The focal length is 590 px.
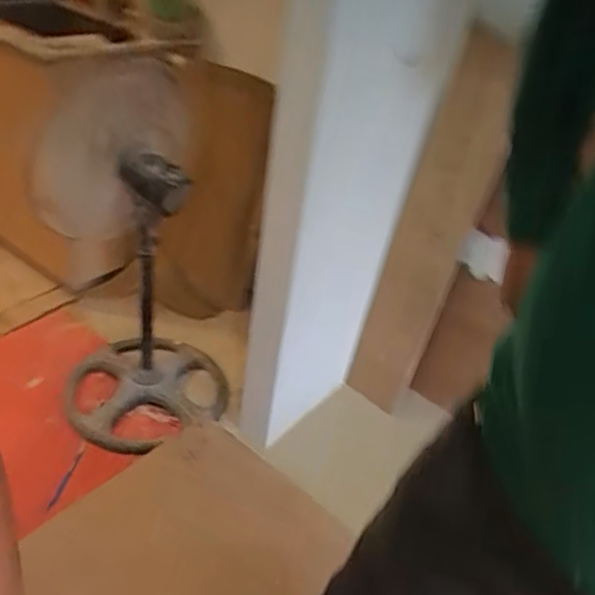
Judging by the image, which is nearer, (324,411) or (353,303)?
(353,303)

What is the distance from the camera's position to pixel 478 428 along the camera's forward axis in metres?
0.557

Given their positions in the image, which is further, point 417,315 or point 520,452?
point 417,315

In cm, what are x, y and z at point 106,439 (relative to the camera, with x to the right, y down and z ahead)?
(-52.1, 38.9, 160.4)

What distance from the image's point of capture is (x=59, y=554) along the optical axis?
50.94 inches

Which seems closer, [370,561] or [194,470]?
[370,561]

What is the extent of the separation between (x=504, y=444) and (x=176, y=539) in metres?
1.010

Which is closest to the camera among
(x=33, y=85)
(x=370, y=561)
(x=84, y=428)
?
(x=370, y=561)

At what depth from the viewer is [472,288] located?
147.4cm

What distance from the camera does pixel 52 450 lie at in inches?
62.80

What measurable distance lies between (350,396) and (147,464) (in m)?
0.661

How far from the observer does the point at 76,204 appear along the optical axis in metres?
1.415

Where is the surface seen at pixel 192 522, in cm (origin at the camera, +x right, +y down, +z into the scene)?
(-24.3, 52.2, 136.4)

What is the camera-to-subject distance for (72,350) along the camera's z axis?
6.040 feet

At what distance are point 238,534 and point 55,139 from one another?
103.1cm

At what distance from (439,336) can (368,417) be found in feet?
1.251

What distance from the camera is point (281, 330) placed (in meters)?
1.881

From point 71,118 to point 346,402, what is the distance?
1.128 metres

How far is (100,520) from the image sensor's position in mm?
1371

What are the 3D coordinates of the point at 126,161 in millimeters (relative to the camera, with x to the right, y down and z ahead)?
(-384, -305, 1322)

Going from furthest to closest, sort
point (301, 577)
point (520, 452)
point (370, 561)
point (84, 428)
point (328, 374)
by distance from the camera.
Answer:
point (328, 374) → point (84, 428) → point (301, 577) → point (370, 561) → point (520, 452)

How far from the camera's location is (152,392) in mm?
1696

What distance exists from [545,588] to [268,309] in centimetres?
141.9
